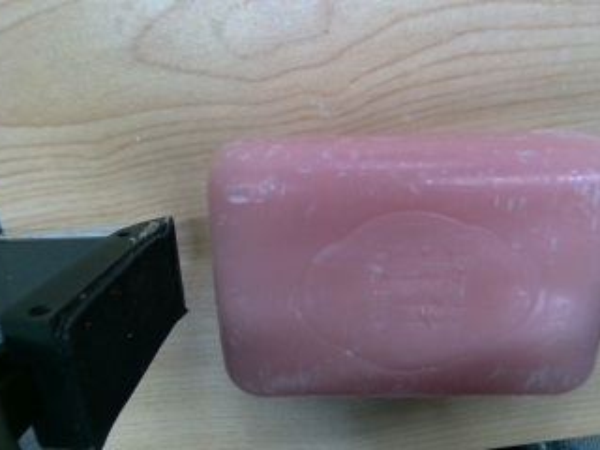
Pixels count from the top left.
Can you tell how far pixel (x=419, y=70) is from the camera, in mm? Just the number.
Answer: 87
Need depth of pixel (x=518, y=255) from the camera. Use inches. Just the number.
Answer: 2.4
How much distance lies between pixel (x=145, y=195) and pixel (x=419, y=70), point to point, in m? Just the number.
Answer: 0.071
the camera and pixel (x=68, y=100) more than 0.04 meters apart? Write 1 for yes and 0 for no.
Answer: 1
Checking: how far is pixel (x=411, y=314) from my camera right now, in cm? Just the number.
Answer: 6.6
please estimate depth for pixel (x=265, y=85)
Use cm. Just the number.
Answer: 9.3
